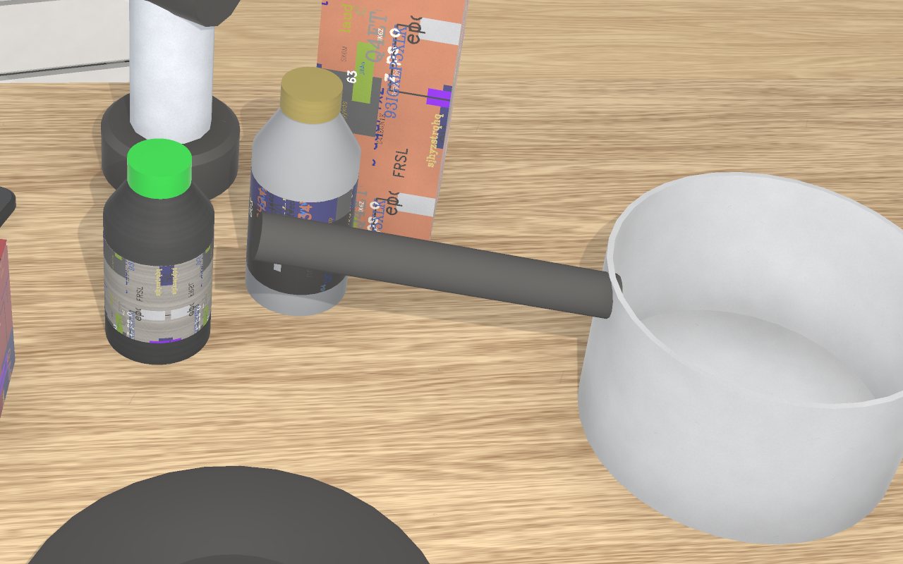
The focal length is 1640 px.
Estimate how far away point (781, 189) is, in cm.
84.8
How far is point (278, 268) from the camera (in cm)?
84.3
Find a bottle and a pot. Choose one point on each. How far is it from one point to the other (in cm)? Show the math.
Bottle: pixel (158, 257), depth ≈ 77.7 cm
Pot: pixel (725, 309), depth ≈ 90.1 cm
Difference across the image ≈ 29.0 cm
Depth difference = 90.1 - 77.7 = 12.4 cm
Distance = √(difference across the image² + depth difference²) = √(29.0² + 12.4²) = 31.5 cm
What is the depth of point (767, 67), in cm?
242.4
